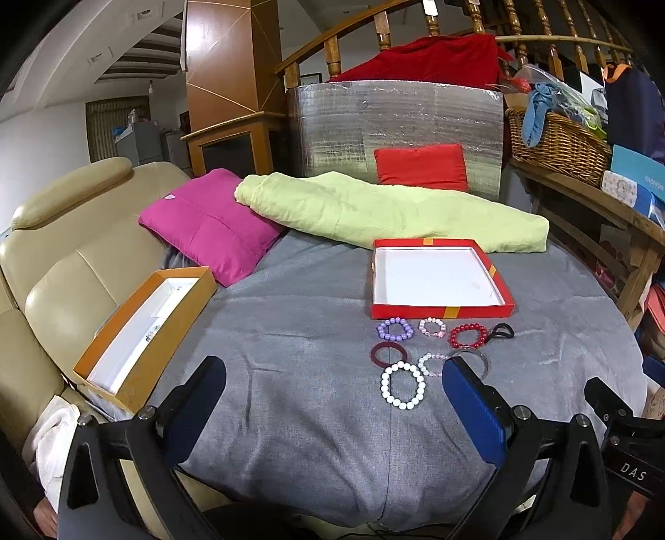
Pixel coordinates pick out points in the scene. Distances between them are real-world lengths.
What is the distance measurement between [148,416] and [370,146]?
122.5 centimetres

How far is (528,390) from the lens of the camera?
0.262m

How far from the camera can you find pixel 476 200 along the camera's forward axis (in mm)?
663

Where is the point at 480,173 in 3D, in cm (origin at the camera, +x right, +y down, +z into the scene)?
(70.0, -52.5, 97.1)

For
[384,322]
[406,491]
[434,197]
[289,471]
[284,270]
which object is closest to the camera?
[406,491]

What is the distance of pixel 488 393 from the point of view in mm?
75

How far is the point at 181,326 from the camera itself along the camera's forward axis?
1.423ft

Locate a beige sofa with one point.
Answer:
(62, 266)

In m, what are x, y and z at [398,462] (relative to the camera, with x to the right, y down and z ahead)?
(0.077, 0.205, 0.237)

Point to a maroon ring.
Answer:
(389,355)

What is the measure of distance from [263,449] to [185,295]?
336 millimetres

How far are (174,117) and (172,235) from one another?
498.2 centimetres

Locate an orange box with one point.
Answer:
(141, 366)

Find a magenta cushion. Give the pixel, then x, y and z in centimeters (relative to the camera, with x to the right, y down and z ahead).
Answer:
(208, 233), at (-31.1, -13.1, 58.0)

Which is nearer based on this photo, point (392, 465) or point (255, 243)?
point (392, 465)

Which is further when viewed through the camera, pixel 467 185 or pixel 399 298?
pixel 467 185

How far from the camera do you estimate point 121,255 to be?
1.714 feet

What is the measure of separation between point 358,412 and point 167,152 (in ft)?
16.153

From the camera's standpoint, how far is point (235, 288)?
0.546 m

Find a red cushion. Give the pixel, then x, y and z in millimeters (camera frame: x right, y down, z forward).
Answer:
[422, 166], at (394, -516, 977)

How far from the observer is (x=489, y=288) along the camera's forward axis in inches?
17.95

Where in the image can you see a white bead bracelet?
(403, 385)

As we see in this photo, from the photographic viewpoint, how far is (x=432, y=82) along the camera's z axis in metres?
0.806
